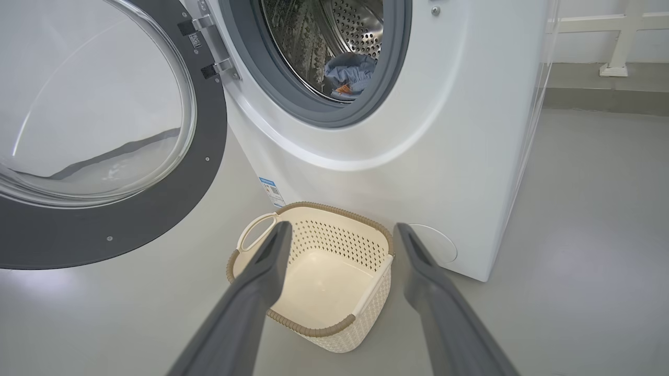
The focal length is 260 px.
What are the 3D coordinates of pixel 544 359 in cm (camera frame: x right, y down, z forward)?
(29.3, 24.0, 33.9)

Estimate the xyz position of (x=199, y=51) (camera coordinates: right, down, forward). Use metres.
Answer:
(-0.236, -0.237, 0.437)

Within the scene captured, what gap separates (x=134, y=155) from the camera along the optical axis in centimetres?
43.2

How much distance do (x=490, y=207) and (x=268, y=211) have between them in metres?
0.607

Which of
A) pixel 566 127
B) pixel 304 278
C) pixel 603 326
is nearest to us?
pixel 603 326

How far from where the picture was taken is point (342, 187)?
48.7 centimetres

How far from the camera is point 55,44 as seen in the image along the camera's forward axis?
0.330 metres

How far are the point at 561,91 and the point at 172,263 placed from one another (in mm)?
1261

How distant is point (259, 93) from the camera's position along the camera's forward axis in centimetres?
49.0

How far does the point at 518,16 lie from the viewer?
0.645ft

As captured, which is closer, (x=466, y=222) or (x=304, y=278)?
(x=466, y=222)

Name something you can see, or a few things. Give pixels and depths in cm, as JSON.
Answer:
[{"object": "drum", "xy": [360, 31], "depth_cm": 57.6}]

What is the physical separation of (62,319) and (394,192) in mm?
925

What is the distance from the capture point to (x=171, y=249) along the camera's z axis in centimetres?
75.6

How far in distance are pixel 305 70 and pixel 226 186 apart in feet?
2.051

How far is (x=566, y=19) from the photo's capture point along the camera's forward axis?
2.307 feet

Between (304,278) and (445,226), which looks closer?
(445,226)

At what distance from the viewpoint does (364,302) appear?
1.081ft
